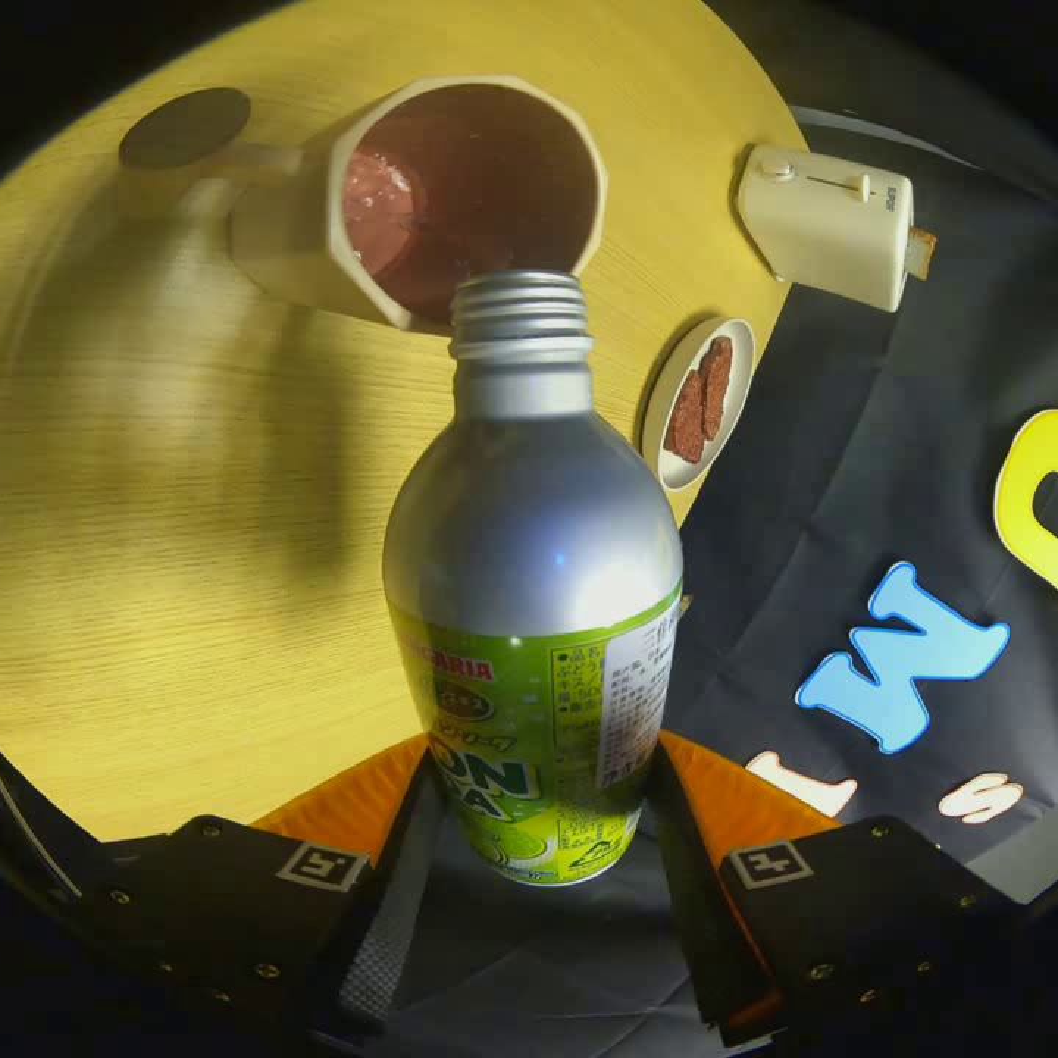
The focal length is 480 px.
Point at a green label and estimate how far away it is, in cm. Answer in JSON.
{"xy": [537, 703], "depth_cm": 8.6}
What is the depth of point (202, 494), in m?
0.179
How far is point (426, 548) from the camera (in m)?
0.080
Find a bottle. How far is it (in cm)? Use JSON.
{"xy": [531, 538], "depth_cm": 7.6}
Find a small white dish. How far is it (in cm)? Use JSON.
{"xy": [681, 472], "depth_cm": 50.0}
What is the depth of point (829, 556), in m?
0.642
